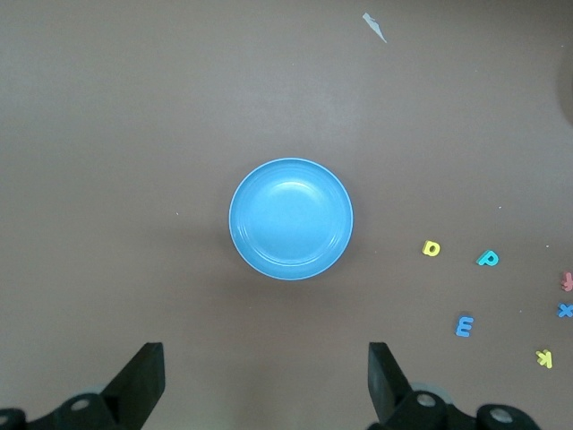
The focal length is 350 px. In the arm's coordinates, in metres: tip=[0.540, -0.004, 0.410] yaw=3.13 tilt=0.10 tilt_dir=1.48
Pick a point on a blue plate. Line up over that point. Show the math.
Blue plate: at (291, 206)
Going straight down, the gripper lands at: (284, 209)
Error right in the picture ≈ 0.010 m
Error up in the picture ≈ 0.004 m
Picture right, in the arm's axes = (cos(yaw), sin(yaw)) = (cos(3.13), sin(3.13)) = (-1.000, 0.012)
Picture up, in the arm's axes = (-sin(yaw), cos(yaw)) = (-0.012, -1.000)
Move = error right × picture right + error up × picture up = 0.010 × (-1.000, 0.012) + 0.004 × (-0.012, -1.000) = (-0.010, -0.004) m
Target = tip + move = (0.540, -0.004) + (-0.010, -0.004) = (0.530, -0.008) m
Distance to move = √((-0.010)² + (-0.004)²) = 0.011 m
Lined up before the move (within 0.02 m)? 0.011 < 0.02, so yes
